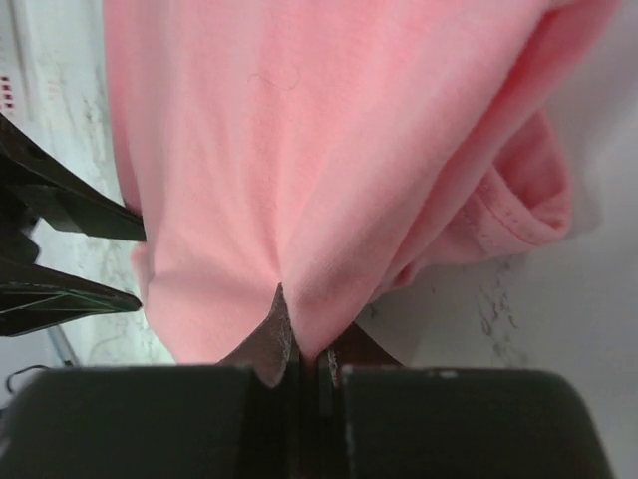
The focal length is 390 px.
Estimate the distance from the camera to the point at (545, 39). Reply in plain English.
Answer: The range from the camera to the point at (545, 39) is 7.9 centimetres.
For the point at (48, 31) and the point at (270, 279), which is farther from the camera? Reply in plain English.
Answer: Depth comparison of the point at (48, 31) and the point at (270, 279): the farther is the point at (48, 31).
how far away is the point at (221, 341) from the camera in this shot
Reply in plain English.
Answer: The camera sees the point at (221, 341) at a depth of 17.6 centimetres.
